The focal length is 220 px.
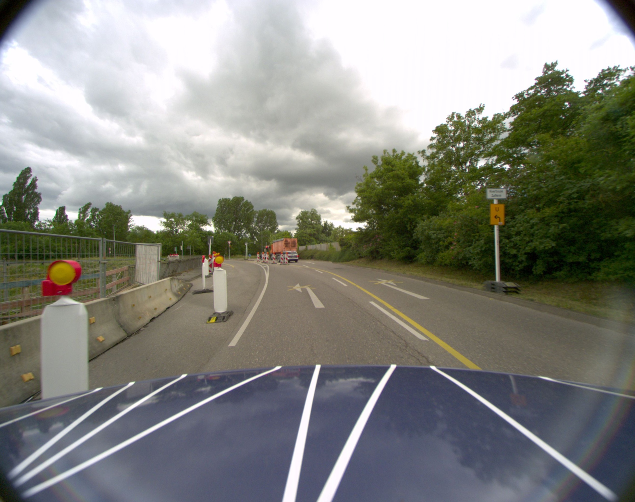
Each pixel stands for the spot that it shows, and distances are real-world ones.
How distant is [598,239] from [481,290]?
2.92m

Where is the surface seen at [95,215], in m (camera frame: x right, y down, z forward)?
(-77.85, -13.27, 77.70)

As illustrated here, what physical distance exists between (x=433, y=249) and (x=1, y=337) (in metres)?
14.7

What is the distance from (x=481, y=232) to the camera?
279 inches

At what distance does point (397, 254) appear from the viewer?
16.1 m

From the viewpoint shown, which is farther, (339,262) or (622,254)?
(339,262)

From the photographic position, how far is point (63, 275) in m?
33.8

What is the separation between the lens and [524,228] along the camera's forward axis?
6932 millimetres

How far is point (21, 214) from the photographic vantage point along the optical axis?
67004mm

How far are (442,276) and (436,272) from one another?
3.06ft

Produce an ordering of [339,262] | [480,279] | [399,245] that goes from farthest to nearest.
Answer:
[339,262], [399,245], [480,279]

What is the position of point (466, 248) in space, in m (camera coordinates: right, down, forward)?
(5.49, -0.19, 8.31)

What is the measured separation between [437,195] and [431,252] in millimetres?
5059

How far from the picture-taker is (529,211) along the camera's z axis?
7042 mm

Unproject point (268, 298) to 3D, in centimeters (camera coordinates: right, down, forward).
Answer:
(-188, 167, 824)

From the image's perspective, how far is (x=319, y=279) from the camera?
43.2ft

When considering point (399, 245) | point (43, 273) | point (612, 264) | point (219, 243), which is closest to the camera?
point (612, 264)

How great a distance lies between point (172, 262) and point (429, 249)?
15.8 meters

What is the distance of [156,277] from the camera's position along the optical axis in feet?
26.5

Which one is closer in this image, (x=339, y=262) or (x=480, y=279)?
(x=480, y=279)

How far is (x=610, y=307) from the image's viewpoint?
5.07 m

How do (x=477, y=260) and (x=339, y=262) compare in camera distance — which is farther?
(x=339, y=262)

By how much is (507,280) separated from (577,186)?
138 inches
